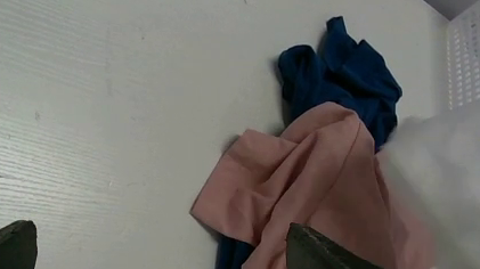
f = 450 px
Do we move right or left to line up with the blue cloth at column 349, row 75? -> right
The blue cloth at column 349, row 75 is how far from the camera? -> 465 mm
